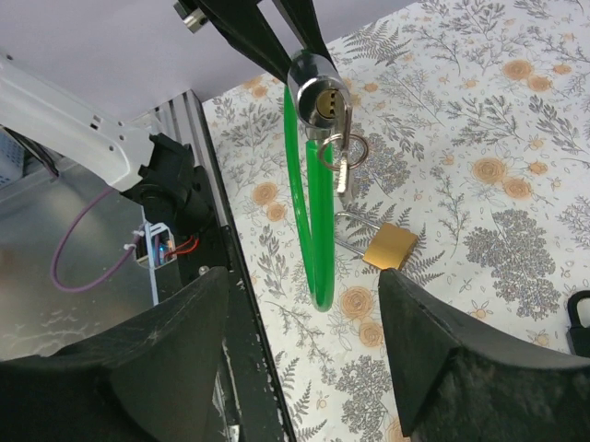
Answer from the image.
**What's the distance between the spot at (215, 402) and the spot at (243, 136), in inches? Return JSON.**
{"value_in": 15.9}

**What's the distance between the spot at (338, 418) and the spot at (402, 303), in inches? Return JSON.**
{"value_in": 13.8}

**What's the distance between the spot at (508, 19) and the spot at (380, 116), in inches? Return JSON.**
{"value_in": 10.4}

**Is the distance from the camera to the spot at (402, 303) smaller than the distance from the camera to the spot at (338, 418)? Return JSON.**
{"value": true}

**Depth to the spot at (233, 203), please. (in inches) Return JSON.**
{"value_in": 23.4}

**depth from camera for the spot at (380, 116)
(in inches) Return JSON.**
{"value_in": 23.3}

